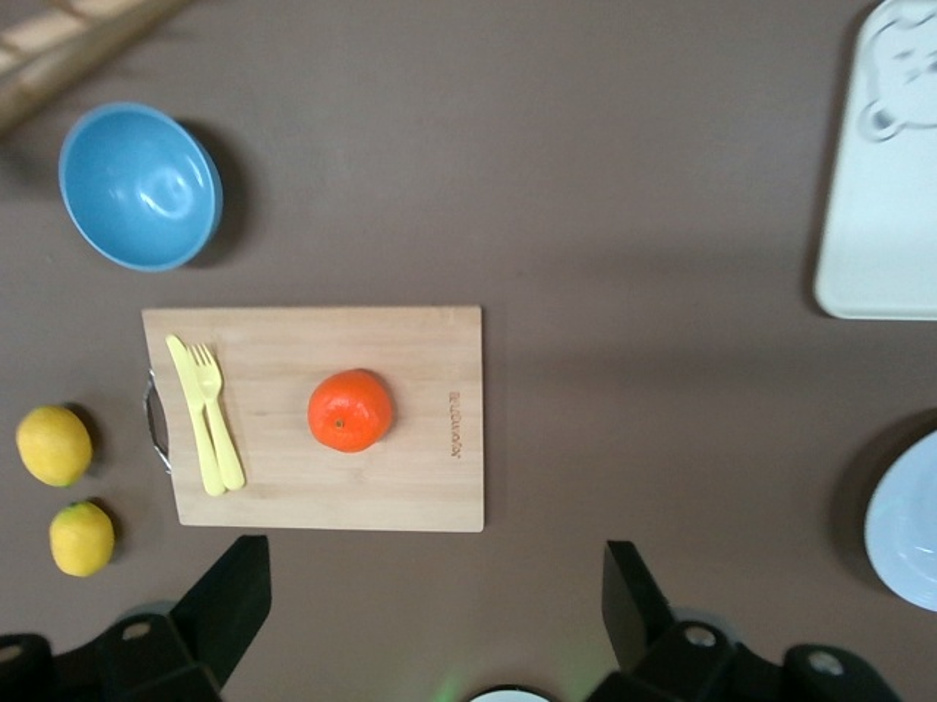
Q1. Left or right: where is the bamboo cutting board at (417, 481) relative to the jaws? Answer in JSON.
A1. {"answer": "left"}

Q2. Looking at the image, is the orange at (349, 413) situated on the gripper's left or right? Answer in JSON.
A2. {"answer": "left"}

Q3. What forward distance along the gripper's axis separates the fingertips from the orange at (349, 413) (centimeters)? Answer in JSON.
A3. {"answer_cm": 34.1}

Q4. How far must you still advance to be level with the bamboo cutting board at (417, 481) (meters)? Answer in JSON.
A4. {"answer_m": 0.412}

